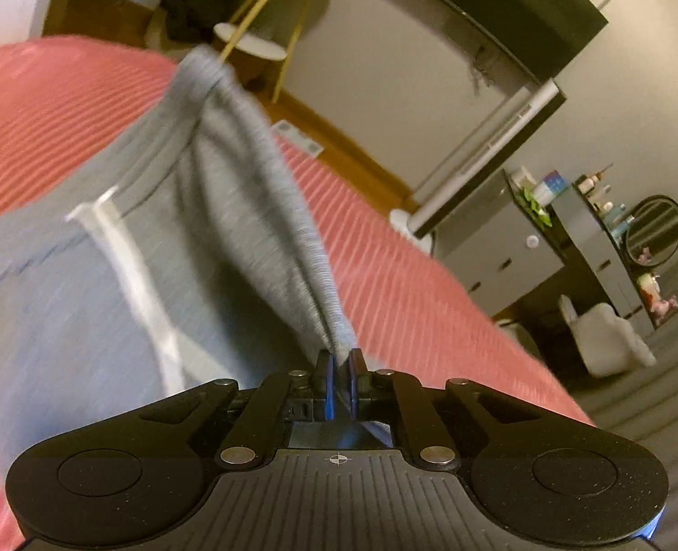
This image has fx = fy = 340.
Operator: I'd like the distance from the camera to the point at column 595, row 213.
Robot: 1.136 m
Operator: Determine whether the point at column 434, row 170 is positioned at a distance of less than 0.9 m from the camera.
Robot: No
